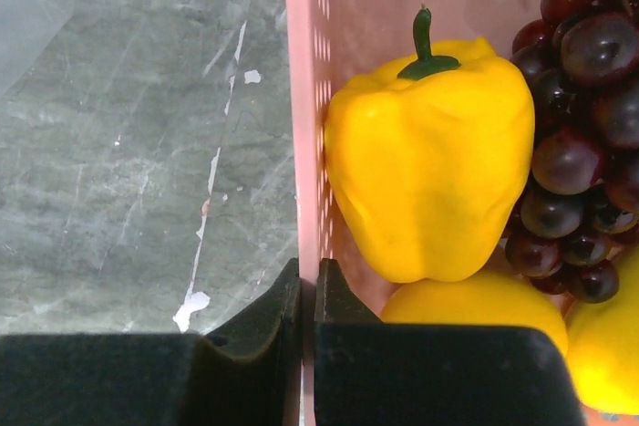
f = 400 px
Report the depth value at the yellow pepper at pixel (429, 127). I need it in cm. 12.1
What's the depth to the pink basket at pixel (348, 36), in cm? 17.0
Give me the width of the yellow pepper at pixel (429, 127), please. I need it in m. 0.075
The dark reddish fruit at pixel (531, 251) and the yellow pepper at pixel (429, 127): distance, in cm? 7.3
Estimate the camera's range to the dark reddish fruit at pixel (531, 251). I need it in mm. 156
